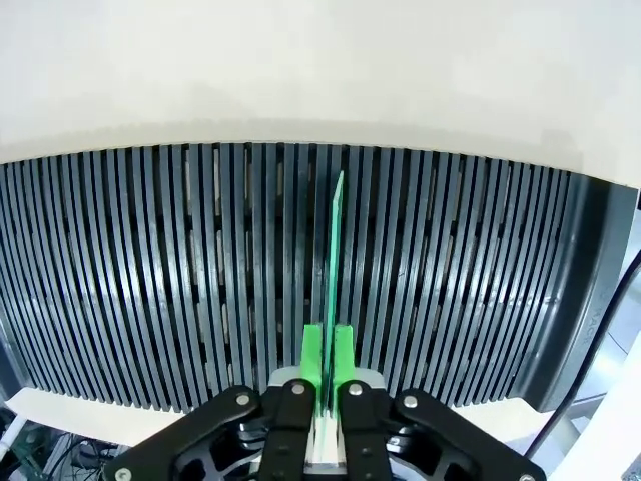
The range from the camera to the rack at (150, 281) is 18.8 cm.
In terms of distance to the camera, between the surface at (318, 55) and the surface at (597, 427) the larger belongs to the surface at (597, 427).
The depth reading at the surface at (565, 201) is 18.9 cm.
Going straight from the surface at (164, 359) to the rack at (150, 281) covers 5.5 cm.
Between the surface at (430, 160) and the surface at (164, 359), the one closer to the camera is the surface at (430, 160).
